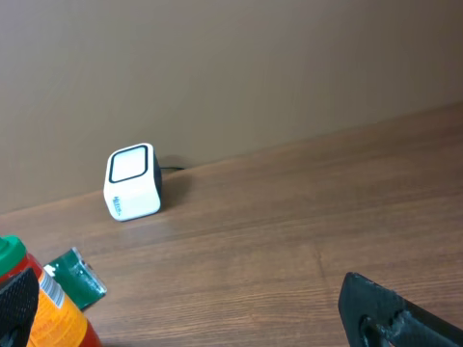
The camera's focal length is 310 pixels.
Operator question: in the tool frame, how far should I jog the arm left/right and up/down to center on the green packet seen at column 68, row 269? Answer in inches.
6.7 in left / 9.3 in down
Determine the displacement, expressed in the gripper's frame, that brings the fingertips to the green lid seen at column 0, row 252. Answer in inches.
5.2 in left / 2.7 in down / 4.0 in forward
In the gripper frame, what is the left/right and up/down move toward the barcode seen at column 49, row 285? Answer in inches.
4.3 in left / 4.3 in down
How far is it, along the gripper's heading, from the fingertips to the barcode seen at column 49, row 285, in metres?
0.111 m
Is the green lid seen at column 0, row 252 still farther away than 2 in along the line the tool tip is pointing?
yes
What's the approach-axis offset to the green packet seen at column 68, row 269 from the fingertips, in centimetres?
27.0 cm
